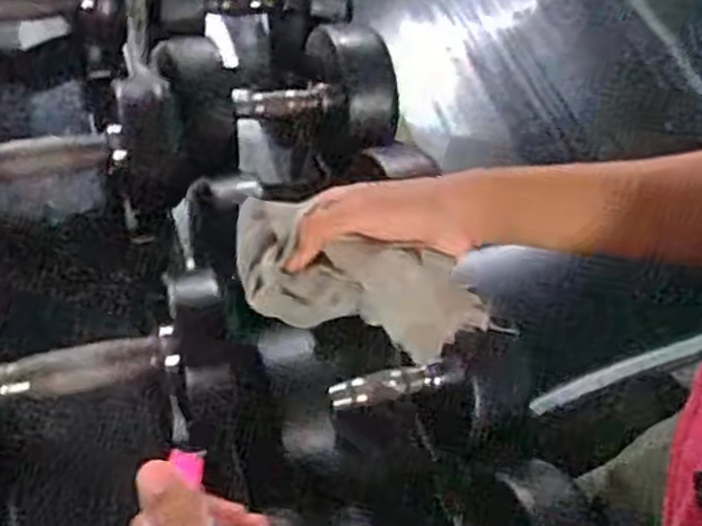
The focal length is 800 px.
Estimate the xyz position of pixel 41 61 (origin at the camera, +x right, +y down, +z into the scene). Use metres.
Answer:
(-0.312, -0.203, 0.815)

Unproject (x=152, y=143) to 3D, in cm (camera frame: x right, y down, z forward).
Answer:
(-18.3, -11.0, 74.2)

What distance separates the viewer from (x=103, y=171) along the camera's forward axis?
2.372 ft

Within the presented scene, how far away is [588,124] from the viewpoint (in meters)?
1.833

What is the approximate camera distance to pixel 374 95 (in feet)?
3.418

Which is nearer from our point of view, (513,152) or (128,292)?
(128,292)

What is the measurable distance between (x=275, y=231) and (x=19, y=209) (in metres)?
0.327

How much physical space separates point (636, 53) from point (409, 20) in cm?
57.0

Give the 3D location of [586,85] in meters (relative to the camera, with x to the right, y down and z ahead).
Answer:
(0.553, -0.415, 1.895)

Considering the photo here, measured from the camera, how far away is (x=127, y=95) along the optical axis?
70.8cm

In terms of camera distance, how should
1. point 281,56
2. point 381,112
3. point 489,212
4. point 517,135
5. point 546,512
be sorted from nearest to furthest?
point 489,212 < point 546,512 < point 381,112 < point 281,56 < point 517,135

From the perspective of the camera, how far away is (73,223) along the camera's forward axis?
28.49 inches

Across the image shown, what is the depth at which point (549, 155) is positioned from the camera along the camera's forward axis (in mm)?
1835

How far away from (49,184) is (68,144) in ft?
0.128

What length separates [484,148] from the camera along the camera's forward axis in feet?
5.990

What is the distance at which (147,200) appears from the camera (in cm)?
74.5

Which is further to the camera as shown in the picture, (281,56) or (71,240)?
(281,56)

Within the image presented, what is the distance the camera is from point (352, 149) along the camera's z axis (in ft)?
3.568

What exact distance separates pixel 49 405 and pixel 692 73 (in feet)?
5.852

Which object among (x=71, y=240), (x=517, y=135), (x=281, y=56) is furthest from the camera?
(x=517, y=135)

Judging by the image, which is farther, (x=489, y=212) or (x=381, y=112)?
(x=381, y=112)

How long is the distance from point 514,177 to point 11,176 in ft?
1.462

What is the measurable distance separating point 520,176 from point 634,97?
1524 mm
